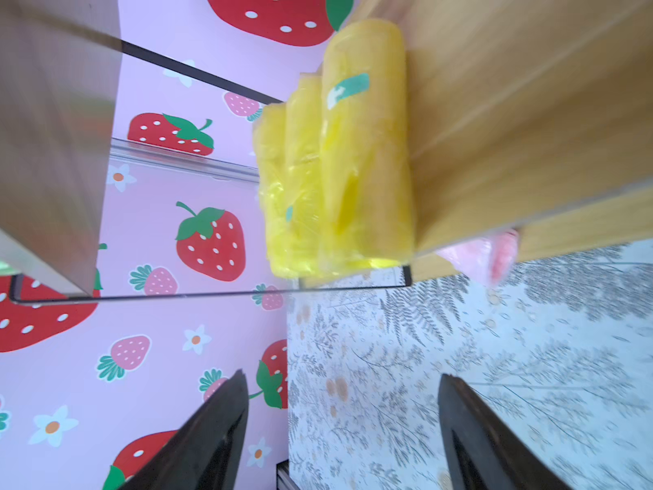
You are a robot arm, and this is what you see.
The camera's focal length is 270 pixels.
Query: Measure the point at (116, 163) to the point at (531, 34), straight line. I need it in centimetres. Number only.
Result: 78.8
Query: Is the point at (531, 34) nearer than 5 centimeters to the camera or not?
Result: no
Query: From this vantage point, how far off is the point at (260, 460) in centimetres? Number only.
Result: 71.2
Query: distance from the point at (290, 208) to the point at (293, 145) in centimetres? Number only.
Result: 4.4
Query: What's the distance from my viewpoint to the point at (116, 163) in centimetres? Number only.
Result: 65.1
